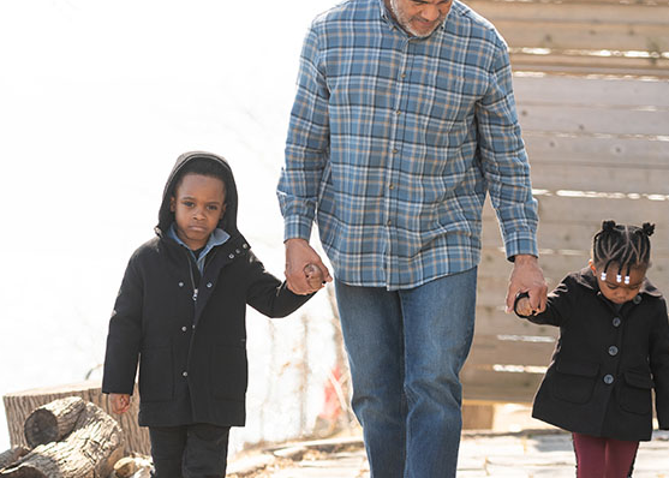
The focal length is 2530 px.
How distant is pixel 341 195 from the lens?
8756 millimetres

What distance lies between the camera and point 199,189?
9.18 metres

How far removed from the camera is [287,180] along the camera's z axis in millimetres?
8932

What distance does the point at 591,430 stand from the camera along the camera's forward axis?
337 inches

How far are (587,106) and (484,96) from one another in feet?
37.5

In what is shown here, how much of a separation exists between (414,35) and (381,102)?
10.4 inches

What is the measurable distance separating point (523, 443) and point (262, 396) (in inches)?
147

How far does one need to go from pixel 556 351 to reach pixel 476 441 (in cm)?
863

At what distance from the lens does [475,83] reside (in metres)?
8.62

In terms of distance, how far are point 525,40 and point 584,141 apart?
0.92 metres

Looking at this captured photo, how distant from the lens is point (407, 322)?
860 cm

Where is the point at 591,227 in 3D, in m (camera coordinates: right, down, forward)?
(2.02, -0.09, 19.95)

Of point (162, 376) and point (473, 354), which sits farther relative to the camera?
point (473, 354)

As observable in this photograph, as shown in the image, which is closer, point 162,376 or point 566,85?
point 162,376

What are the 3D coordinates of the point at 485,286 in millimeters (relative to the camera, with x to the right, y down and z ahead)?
(1198, 376, 20081)

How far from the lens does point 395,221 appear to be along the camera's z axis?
28.1ft

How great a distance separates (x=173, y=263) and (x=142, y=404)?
53 centimetres

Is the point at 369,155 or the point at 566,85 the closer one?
the point at 369,155

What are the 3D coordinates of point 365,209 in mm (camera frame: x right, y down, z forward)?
(106, -100, 8633)

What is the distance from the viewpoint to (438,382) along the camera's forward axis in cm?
841

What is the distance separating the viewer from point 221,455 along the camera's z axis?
364 inches
